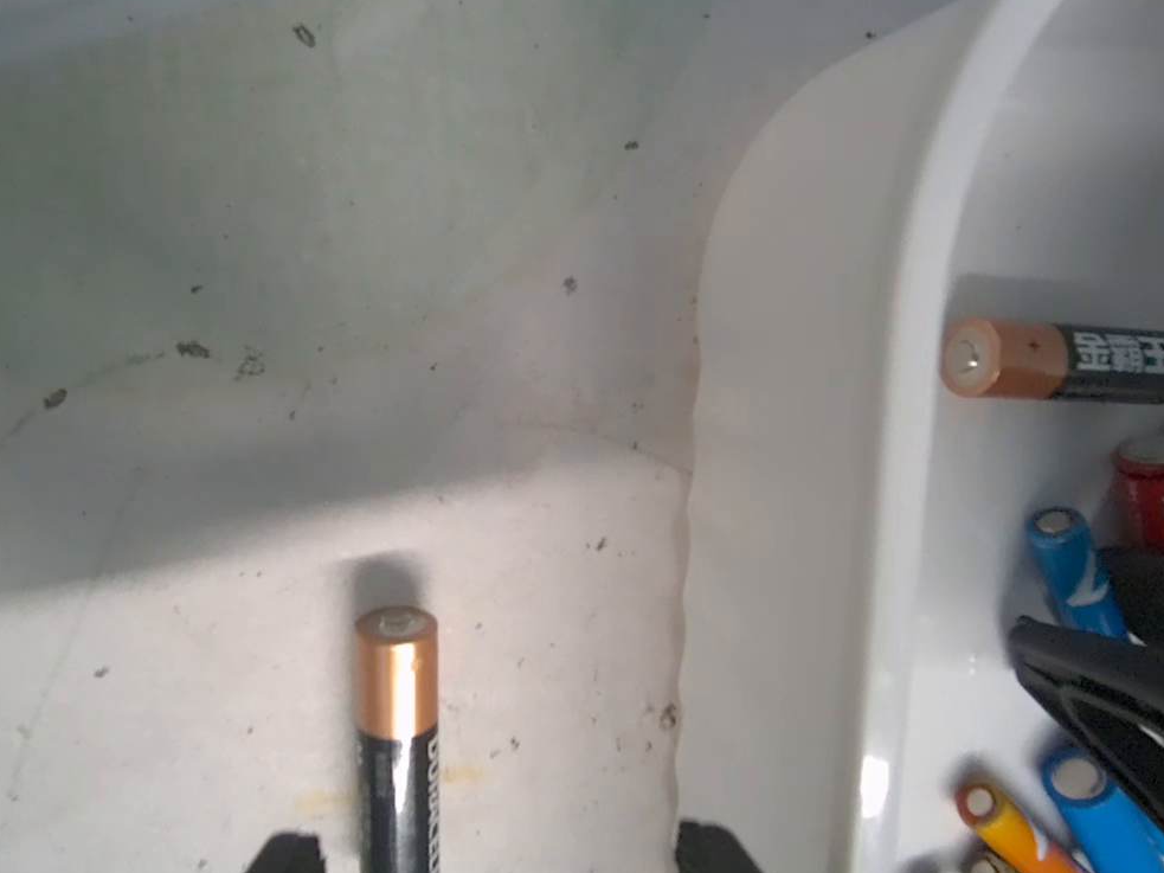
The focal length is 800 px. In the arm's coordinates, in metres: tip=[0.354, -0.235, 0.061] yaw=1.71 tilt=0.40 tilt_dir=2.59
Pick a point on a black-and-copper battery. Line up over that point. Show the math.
Black-and-copper battery: pixel (399, 781)
Going straight down, the gripper lands at: (440, 679)
Offset right in the image ≈ -0.007 m
Offset up in the image ≈ -0.016 m
Image right, in the arm's axes = (cos(yaw), sin(yaw)) = (cos(1.71), sin(1.71)) = (-0.139, 0.990)
Image up, in the arm's axes = (-sin(yaw), cos(yaw)) = (-0.990, -0.139)
Move = offset right × image right + offset up × image up = -0.007 × (-0.139, 0.990) + (-0.016) × (-0.990, -0.139) = (0.017, -0.005) m
New position = tip + move = (0.354, -0.235) + (0.017, -0.005) = (0.371, -0.240) m
Distance to move = √(0.017² + (-0.005)²) = 0.018 m
Lined up before the move (within 0.02 m)? 0.018 < 0.02, so yes
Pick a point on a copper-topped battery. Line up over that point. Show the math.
Copper-topped battery: pixel (399, 628)
Going straight down, the gripper lands at: (440, 679)
Offset right in the image ≈ -0.006 m
Offset up in the image ≈ 0.007 m
Image right, in the arm's axes = (cos(yaw), sin(yaw)) = (cos(1.71), sin(1.71)) = (-0.139, 0.990)
Image up, in the arm's axes = (-sin(yaw), cos(yaw)) = (-0.990, -0.139)
Move = offset right × image right + offset up × image up = -0.006 × (-0.139, 0.990) + 0.007 × (-0.990, -0.139) = (-0.006, -0.007) m
New position = tip + move = (0.354, -0.235) + (-0.006, -0.007) = (0.348, -0.242) m
Distance to move = √((-0.006)² + (-0.007)²) = 0.009 m
Lined up before the move (within 0.02 m)? 0.009 < 0.02, so yes
